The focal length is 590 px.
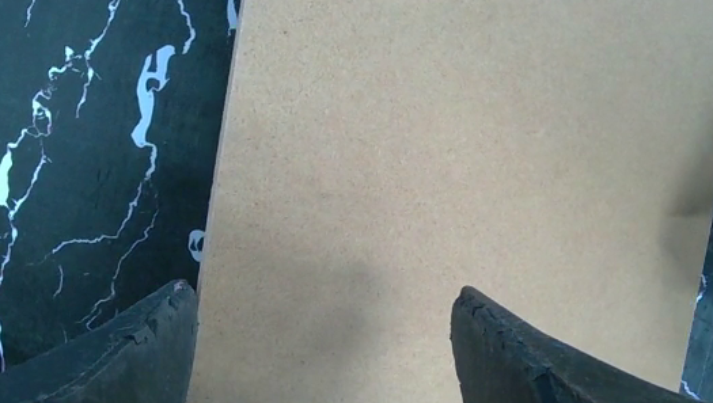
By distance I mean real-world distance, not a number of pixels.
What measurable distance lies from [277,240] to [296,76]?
0.046 metres

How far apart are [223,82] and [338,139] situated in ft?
0.464

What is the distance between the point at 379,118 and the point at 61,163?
0.596 ft

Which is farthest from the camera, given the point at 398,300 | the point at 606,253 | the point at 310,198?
the point at 606,253

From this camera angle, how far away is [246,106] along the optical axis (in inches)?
6.09

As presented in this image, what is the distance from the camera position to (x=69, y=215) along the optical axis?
285 millimetres

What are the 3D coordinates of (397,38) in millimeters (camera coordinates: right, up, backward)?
(13, 51, -187)

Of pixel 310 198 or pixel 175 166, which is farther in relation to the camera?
pixel 175 166

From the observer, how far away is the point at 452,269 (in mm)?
210

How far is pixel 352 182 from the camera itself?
0.588ft

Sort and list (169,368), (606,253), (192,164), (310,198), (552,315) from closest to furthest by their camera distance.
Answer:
1. (169,368)
2. (310,198)
3. (552,315)
4. (606,253)
5. (192,164)

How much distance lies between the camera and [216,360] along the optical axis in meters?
0.157

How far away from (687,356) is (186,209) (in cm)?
29.8

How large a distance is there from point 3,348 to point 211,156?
0.465ft

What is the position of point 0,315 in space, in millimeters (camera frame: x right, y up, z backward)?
(-178, -57, -282)

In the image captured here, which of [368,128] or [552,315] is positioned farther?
[552,315]

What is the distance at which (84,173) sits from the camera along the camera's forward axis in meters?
0.286

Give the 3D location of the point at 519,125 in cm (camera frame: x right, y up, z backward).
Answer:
(6.2, 2.9, -22.9)

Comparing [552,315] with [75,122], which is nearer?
[552,315]

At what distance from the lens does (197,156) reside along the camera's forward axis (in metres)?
0.295

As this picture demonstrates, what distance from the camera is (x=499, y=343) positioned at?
4.29 inches

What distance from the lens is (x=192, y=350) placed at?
0.139 meters

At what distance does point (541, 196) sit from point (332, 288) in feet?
0.353
